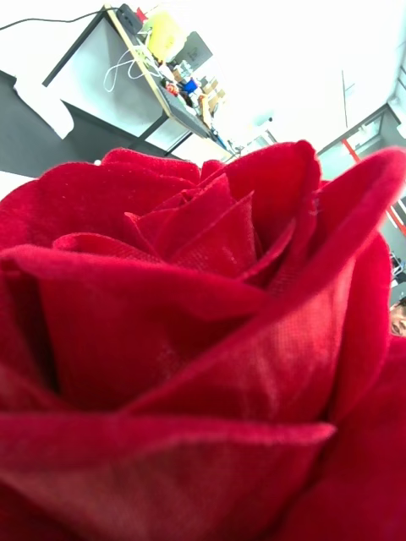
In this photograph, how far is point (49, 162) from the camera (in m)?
1.877

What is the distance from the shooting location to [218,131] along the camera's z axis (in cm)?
257.2

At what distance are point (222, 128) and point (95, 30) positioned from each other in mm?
1146

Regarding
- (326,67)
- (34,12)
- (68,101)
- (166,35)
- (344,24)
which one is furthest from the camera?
(326,67)

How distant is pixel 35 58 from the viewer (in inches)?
75.26

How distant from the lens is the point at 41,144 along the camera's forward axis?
1900mm

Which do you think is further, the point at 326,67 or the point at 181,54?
the point at 326,67

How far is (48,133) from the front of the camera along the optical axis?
6.590 feet

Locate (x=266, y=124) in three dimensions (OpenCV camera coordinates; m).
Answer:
(0.733, -1.639, 3.694)

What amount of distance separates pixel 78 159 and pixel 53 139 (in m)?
0.178

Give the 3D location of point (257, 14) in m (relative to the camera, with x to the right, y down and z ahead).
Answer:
(0.403, -1.840, 2.350)

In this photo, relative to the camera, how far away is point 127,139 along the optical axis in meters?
2.924

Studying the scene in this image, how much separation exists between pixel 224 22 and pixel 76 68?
3.496 feet

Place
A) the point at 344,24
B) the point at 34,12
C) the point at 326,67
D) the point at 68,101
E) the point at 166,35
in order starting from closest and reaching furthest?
the point at 34,12, the point at 166,35, the point at 68,101, the point at 344,24, the point at 326,67

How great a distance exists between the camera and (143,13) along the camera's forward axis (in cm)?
191.1

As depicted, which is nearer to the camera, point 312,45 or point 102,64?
point 102,64

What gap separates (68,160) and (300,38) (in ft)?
7.247

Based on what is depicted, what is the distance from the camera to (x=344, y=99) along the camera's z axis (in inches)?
156.30

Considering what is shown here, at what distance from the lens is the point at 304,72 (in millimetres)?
3167

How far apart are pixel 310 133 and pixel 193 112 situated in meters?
2.853

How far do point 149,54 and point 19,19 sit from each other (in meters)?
0.678

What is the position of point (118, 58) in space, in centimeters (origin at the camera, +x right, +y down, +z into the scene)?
(-54.6, -141.0, 217.8)

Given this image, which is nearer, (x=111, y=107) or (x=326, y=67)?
(x=111, y=107)
